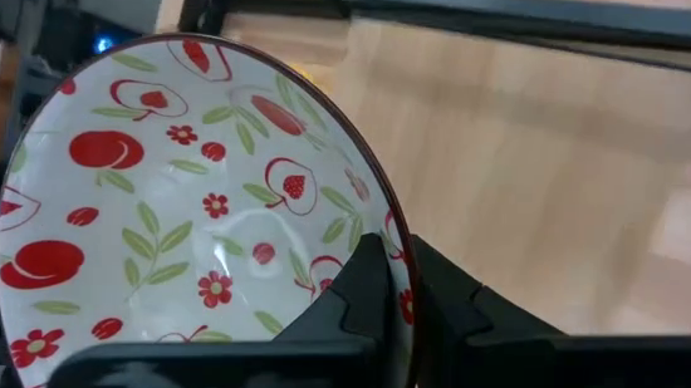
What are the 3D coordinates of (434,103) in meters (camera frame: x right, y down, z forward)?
(0.050, -0.051, 0.227)

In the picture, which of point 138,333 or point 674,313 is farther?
point 674,313

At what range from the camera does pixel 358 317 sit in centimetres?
6.6

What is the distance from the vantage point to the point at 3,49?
132.5 cm

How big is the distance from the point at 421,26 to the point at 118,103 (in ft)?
0.560

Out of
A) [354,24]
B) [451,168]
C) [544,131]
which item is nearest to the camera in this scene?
[544,131]

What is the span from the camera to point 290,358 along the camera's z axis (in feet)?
0.115

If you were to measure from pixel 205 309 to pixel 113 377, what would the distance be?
0.360 ft

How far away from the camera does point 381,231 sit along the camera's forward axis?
0.098 m

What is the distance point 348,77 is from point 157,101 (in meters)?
0.157

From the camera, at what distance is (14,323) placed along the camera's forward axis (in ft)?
0.435

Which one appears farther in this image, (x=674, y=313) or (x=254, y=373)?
(x=674, y=313)

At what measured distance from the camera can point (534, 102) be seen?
195mm

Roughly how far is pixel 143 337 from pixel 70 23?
2212 millimetres

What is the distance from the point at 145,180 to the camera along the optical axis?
0.141m

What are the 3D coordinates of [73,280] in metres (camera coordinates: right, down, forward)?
(-0.090, 0.029, 0.139)

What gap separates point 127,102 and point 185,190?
0.108 feet

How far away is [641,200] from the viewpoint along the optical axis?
16.7 centimetres

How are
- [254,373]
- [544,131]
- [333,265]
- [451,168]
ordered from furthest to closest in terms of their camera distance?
1. [451,168]
2. [544,131]
3. [333,265]
4. [254,373]

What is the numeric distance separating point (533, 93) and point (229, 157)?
0.486 ft

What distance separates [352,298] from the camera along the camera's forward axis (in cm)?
7.2

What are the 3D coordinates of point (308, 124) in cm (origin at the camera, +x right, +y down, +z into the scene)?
(-1.0, -1.9, 11.2)
